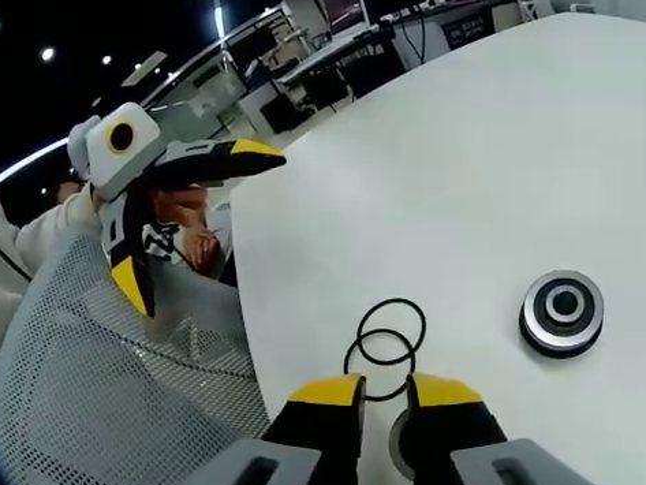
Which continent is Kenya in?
Africa
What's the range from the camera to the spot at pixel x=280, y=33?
174.2 inches.
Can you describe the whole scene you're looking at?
I'm looking over a white table with a curved edge, where two thin black rings overlap near my gripper and a round metal part with a black rim sits to the right. Another gripper with yellow-tipped black fingers is held up on the left, near a grey mesh surface. Behind it is a dim indoor space with ceiling lights, desks and equipment.
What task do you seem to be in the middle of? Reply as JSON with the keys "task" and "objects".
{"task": "handling small round parts on a table with two grippers, possibly to put them together", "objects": ["thin black rings", "round metal part with a black rim"]}
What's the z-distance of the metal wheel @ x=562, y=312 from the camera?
3.7 inches.
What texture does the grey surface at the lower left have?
It has a mesh texture with lots of tiny holes.
